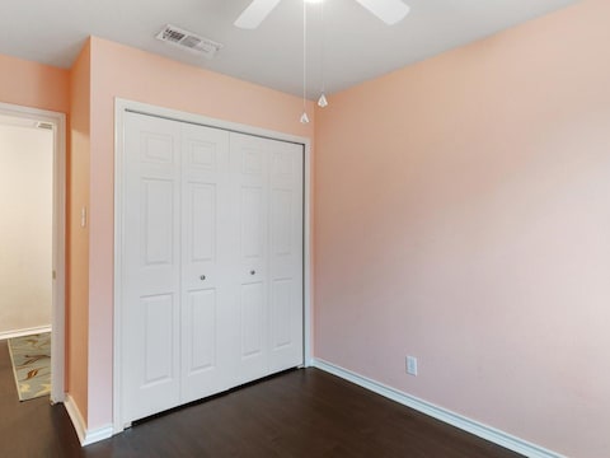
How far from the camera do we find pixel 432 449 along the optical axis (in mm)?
2124

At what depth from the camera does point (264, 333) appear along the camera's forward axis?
3170 millimetres

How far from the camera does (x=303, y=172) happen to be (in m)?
3.43

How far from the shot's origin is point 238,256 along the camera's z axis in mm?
3000

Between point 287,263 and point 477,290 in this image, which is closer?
point 477,290

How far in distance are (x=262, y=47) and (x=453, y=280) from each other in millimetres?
1993

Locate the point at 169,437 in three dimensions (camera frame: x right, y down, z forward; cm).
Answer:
(-84, 130, 232)

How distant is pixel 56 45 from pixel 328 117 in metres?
2.02

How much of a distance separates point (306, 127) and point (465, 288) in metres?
2.01

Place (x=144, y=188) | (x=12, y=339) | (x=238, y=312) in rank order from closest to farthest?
(x=144, y=188) → (x=238, y=312) → (x=12, y=339)

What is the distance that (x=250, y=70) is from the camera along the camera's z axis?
2796 millimetres

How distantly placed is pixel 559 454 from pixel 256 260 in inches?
92.9

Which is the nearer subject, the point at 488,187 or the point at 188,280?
the point at 488,187

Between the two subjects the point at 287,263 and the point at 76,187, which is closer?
the point at 76,187

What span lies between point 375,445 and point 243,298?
146 centimetres

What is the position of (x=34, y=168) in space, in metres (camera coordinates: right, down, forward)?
(-3.25, -0.73, 4.59)

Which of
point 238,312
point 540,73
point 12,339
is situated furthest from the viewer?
point 12,339

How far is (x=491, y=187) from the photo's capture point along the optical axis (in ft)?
7.22

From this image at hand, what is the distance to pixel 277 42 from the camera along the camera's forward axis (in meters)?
2.35

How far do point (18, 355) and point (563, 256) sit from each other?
4817mm

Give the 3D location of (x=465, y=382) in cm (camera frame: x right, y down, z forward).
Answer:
(105, 100, 232)

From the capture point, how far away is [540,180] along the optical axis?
199 centimetres

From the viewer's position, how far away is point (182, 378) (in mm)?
2677
